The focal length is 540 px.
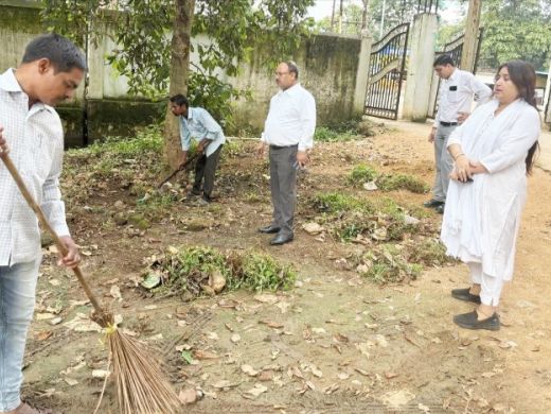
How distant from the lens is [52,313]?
404 cm

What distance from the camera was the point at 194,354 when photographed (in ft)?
11.8

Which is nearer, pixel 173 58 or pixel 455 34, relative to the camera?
pixel 173 58

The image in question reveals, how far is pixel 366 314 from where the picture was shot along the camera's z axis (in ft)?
14.0

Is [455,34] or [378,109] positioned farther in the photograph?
[455,34]

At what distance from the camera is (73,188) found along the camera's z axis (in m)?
7.16

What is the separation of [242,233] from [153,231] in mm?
955

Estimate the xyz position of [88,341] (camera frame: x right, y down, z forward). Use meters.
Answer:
(-1.27, 0.91, 3.68)

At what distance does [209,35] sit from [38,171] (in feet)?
18.5

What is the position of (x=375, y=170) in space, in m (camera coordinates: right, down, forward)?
(1.65, -0.60, 9.01)

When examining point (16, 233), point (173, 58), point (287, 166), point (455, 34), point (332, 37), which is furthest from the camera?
point (455, 34)

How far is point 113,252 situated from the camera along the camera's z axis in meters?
5.22

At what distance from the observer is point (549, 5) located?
36004 mm

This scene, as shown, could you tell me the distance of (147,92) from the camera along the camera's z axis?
8.11 metres

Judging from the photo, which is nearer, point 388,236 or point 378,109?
point 388,236

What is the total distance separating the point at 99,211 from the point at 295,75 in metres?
2.82

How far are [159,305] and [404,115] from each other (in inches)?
433

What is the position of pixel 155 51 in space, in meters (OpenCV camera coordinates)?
(-1.69, -2.18, 7.62)

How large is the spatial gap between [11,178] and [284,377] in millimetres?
2033

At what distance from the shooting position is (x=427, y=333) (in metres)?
4.02

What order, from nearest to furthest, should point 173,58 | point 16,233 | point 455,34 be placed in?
point 16,233 → point 173,58 → point 455,34

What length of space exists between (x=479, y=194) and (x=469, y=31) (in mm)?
8266

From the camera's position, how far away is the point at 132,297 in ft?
14.3
